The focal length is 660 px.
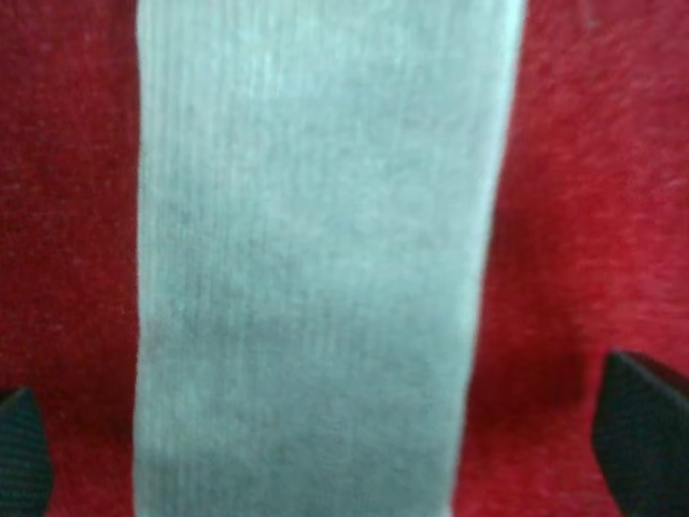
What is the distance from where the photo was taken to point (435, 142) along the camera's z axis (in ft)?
0.371

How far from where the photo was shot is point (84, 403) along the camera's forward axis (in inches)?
5.55

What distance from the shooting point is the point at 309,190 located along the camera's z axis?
115mm

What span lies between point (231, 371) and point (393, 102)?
0.185ft

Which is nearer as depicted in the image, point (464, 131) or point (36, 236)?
point (464, 131)

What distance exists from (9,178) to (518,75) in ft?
0.328

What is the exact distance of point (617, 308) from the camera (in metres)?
0.136

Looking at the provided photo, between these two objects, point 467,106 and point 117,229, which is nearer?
point 467,106

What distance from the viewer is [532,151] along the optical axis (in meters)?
0.129

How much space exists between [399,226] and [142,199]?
49 mm

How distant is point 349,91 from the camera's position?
112 millimetres

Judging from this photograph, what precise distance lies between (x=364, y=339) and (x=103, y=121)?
0.214ft

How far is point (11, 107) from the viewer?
0.127 m

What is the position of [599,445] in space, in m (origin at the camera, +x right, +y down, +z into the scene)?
(0.045, 0.031, 0.120)

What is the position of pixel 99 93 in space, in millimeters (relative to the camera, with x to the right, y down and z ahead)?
(-48, -34, 126)

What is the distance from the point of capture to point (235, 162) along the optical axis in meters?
0.116

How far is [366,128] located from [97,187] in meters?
0.056

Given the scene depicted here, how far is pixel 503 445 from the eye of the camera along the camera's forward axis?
143mm

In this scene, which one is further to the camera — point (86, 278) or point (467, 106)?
point (86, 278)

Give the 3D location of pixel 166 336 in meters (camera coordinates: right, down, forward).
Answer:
(-0.035, 0.012, 0.126)
